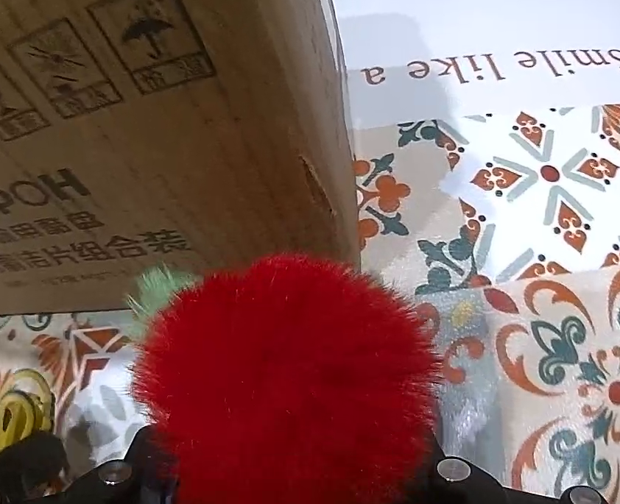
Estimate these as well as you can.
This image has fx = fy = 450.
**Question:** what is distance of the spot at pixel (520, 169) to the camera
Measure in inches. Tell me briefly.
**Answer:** It's about 7.4 inches away.

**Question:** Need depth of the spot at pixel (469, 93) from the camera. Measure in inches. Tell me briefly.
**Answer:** Maybe 8.6 inches.

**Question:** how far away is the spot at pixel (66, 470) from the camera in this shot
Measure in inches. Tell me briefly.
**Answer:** 6.2 inches, roughly.

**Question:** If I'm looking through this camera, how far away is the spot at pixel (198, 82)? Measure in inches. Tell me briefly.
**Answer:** It's about 3.3 inches away.

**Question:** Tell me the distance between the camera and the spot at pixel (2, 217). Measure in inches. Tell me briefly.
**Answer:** Close to 4.8 inches.

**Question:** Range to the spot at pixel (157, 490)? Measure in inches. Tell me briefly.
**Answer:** The camera is 3.0 inches from the spot at pixel (157, 490).

